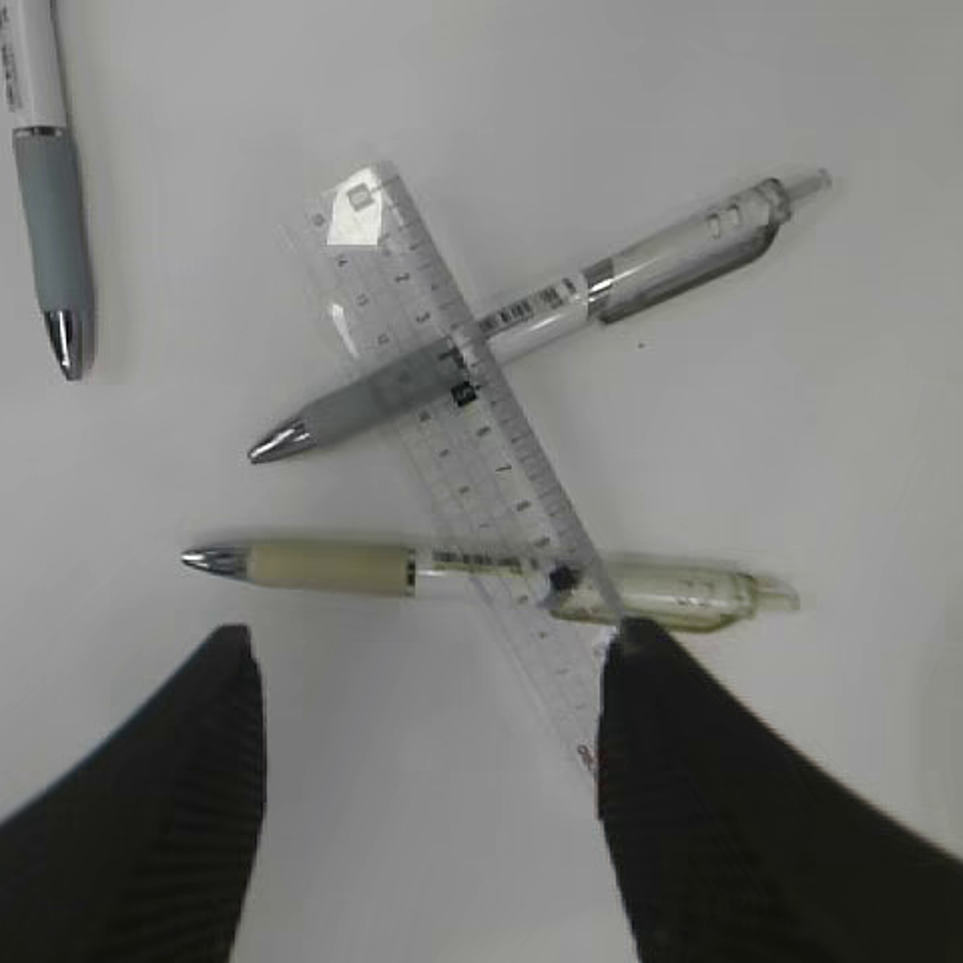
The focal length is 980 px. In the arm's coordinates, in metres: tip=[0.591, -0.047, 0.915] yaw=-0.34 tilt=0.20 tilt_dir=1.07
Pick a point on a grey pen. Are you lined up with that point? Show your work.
Grey pen: pixel (27, 31)
Where the gripper would land: (400, 435)
Error right in the image ≈ -0.080 m
Error up in the image ≈ 0.089 m
Image right, in the arm's axes = (cos(yaw), sin(yaw)) = (cos(-0.34), sin(-0.34)) = (0.943, -0.333)
Image up, in the arm's axes = (-sin(yaw), cos(yaw)) = (0.333, 0.943)
Move = error right × image right + error up × image up = -0.080 × (0.943, -0.333) + 0.089 × (0.333, 0.943) = (-0.046, 0.111) m
Goal = tip + move = (0.591, -0.047) + (-0.046, 0.111) = (0.545, 0.064) m
Length of the move = √((-0.046)² + 0.111²) = 0.120 m
Lined up (within 0.02 m)? 0.120 ≥ 0.02, so no
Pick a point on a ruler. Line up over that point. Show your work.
Ruler: pixel (394, 299)
Where the gripper would land: (400, 435)
Error right in the image ≈ -0.001 m
Error up in the image ≈ 0.033 m
Image right, in the arm's axes = (cos(yaw), sin(yaw)) = (cos(-0.34), sin(-0.34)) = (0.943, -0.333)
Image up, in the arm's axes = (-sin(yaw), cos(yaw)) = (0.333, 0.943)
Move = error right × image right + error up × image up = -0.001 × (0.943, -0.333) + 0.033 × (0.333, 0.943) = (0.010, 0.031) m
Goal = tip + move = (0.591, -0.047) + (0.010, 0.031) = (0.601, -0.016) m
Length of the move = √(0.010² + 0.031²) = 0.033 m
Lined up before moving (within 0.02 m)? 0.033 ≥ 0.02, so no
